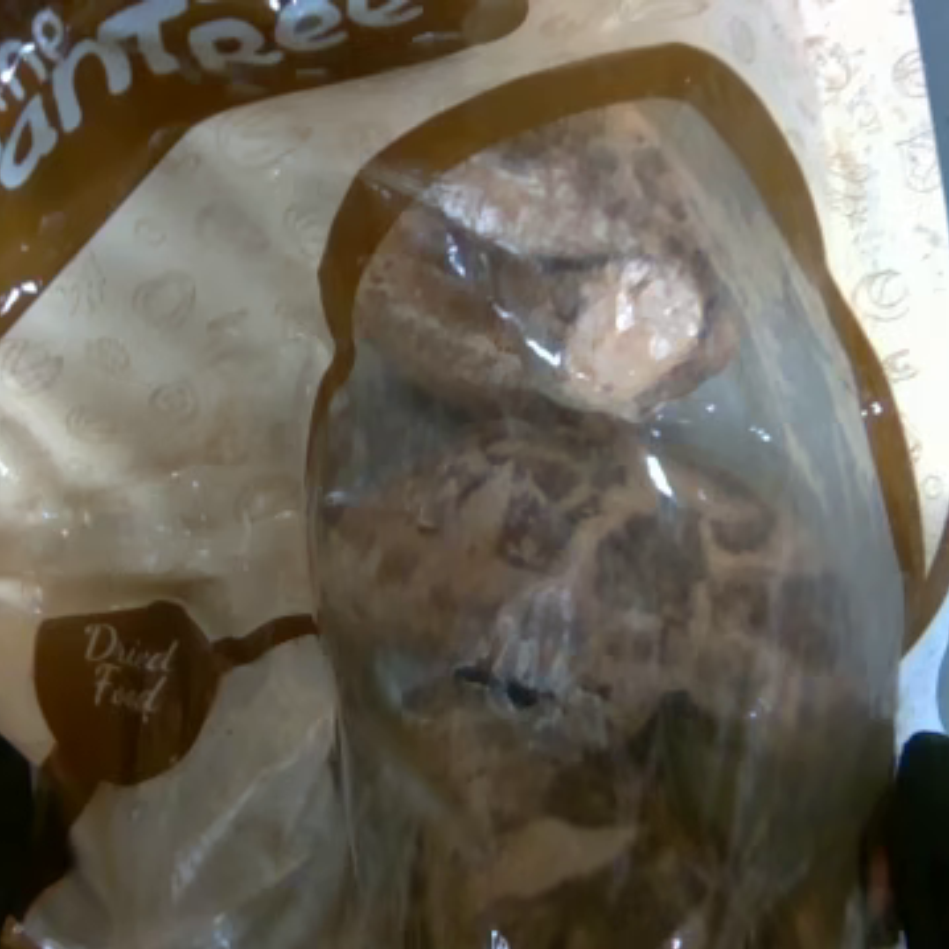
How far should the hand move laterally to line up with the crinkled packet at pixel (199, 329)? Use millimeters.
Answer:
Left: 23mm.
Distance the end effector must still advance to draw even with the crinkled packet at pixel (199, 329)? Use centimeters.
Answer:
1.0cm.
